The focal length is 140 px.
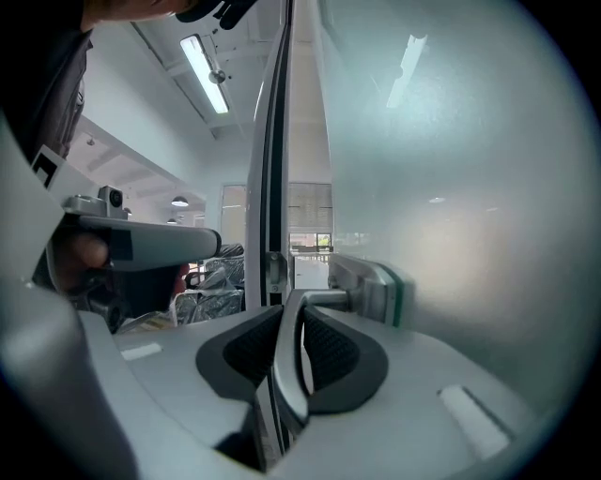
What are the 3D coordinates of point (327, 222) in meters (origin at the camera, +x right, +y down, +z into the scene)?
(0.688, -0.322, 3.230)

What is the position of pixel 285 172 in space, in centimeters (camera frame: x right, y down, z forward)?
(-2.4, -12.6, 26.3)

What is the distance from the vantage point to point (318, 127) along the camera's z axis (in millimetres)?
2933

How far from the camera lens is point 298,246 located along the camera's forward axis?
3.282 metres

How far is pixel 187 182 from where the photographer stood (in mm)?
2545

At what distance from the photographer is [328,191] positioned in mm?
3211

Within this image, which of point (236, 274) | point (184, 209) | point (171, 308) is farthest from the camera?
point (184, 209)

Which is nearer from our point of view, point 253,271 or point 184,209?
point 253,271

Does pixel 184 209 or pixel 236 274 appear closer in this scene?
pixel 236 274

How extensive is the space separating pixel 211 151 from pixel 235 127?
2.992 ft

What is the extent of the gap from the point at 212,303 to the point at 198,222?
11.848 ft

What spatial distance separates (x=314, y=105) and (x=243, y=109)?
1.581m

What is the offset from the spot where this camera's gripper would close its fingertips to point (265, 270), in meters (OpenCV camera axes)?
(-0.050, 0.007, 0.139)

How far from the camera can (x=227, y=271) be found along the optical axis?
1.456m

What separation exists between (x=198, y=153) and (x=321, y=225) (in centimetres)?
342.7

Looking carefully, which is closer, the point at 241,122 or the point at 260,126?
the point at 260,126

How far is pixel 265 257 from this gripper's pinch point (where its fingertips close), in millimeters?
149

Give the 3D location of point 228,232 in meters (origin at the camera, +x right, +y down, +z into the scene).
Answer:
(-1.716, -0.114, 3.369)

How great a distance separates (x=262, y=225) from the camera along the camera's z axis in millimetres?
247

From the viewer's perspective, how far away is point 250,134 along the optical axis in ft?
10.888

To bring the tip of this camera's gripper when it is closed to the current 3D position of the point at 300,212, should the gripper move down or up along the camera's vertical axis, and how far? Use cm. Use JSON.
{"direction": "up", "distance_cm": 61.4}

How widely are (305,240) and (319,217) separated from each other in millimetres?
613

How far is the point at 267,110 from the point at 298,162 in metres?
3.141

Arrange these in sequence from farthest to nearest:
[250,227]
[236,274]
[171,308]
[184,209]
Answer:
[184,209] > [236,274] > [171,308] > [250,227]

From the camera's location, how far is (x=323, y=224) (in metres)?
3.238

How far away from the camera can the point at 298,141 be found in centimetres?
298.5
